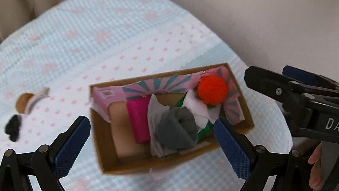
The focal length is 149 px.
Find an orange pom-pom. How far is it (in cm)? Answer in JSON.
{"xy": [212, 89], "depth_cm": 31.4}
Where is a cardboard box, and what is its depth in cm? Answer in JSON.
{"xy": [169, 159], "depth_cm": 22.2}
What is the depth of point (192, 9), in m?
0.701
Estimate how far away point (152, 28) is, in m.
0.481
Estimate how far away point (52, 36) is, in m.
0.416
